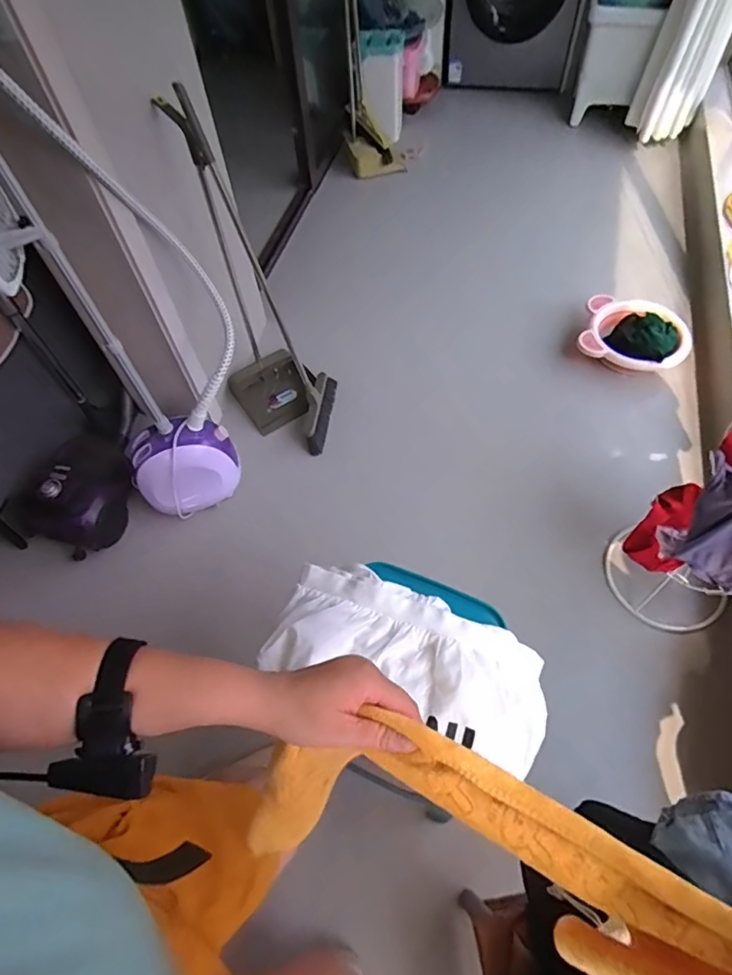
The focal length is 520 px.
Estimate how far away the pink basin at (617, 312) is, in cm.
167.3
